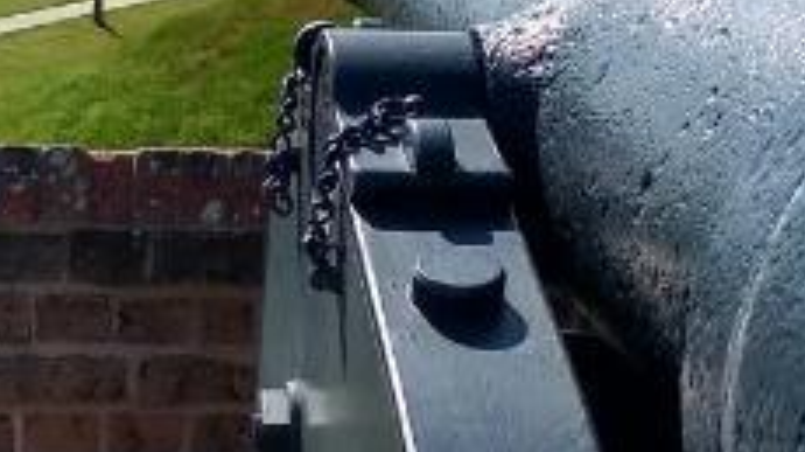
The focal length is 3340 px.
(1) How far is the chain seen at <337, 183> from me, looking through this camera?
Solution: around 215 cm
